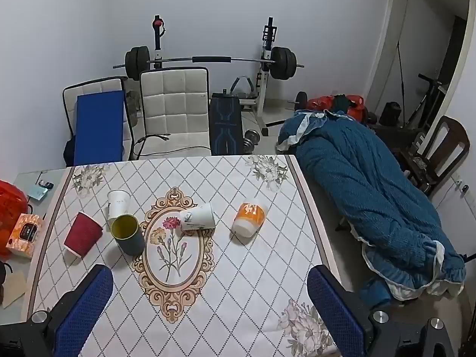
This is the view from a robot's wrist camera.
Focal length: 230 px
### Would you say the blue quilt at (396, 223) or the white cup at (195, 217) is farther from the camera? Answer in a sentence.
Of the blue quilt at (396, 223) and the white cup at (195, 217), the one sitting further away is the blue quilt.

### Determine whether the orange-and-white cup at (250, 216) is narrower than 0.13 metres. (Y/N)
Y.

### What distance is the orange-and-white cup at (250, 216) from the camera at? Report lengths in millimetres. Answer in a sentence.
Seen from the camera, the orange-and-white cup at (250, 216) lies at a depth of 607 millimetres.

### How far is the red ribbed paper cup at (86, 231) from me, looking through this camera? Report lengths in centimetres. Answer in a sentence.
The red ribbed paper cup at (86, 231) lies at roughly 57.2 centimetres from the camera.

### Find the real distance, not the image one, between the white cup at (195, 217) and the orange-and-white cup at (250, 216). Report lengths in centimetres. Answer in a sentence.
The real-world distance between the white cup at (195, 217) and the orange-and-white cup at (250, 216) is approximately 14.4 centimetres.

